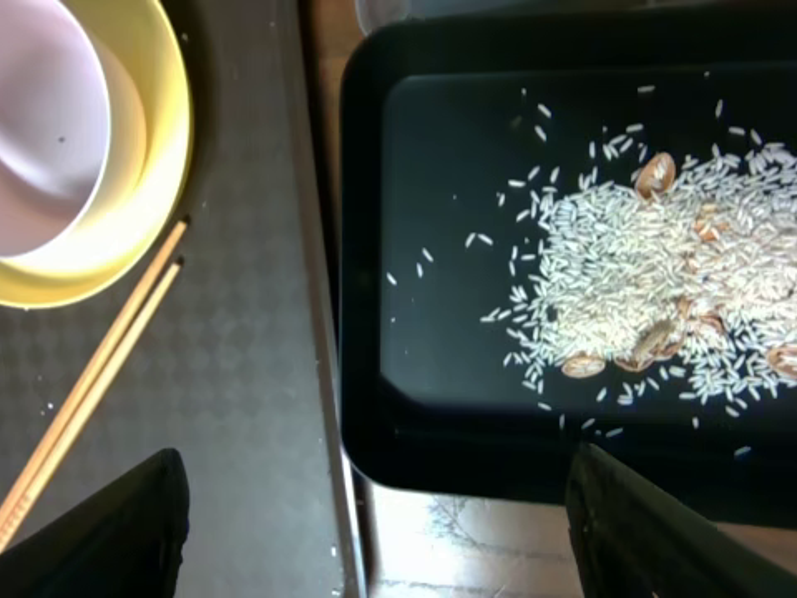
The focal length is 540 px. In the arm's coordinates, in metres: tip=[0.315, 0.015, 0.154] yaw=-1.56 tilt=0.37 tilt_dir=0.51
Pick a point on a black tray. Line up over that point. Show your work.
Black tray: at (447, 429)
Where the gripper would land: (431, 335)
Gap right in the picture: about 0.009 m
Gap up in the picture: about -0.046 m
Picture right, in the arm's axes = (cos(yaw), sin(yaw)) = (cos(-1.56), sin(-1.56)) = (0.011, -1.000)
Picture up, in the arm's axes = (-sin(yaw), cos(yaw)) = (1.000, 0.011)
Move = gap right * picture right + gap up * picture up = 0.009 * (0.011, -1.000) + (-0.046) * (1.000, 0.011) = (-0.046, -0.010) m
New position = tip + move = (0.315, 0.015) + (-0.046, -0.010) = (0.269, 0.005) m
Distance to move = sqrt((-0.046)^2 + (-0.010)^2) = 0.047 m
Lined up before the move (within 0.02 m)? 0.047 >= 0.02, so no
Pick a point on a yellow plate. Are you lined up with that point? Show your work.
Yellow plate: at (48, 283)
Where the gripper would land: (431, 335)
Gap right in the picture: about -0.200 m
Gap up in the picture: about 0.021 m
Picture right, in the arm's axes = (cos(yaw), sin(yaw)) = (cos(-1.56), sin(-1.56)) = (0.011, -1.000)
Picture up, in the arm's axes = (-sin(yaw), cos(yaw)) = (1.000, 0.011)
Move = gap right * picture right + gap up * picture up = -0.200 * (0.011, -1.000) + 0.021 * (1.000, 0.011) = (0.019, 0.200) m
New position = tip + move = (0.315, 0.015) + (0.019, 0.200) = (0.334, 0.215) m
Distance to move = sqrt(0.019^2 + 0.200^2) = 0.201 m
Lined up (within 0.02 m)? 0.201 >= 0.02, so no
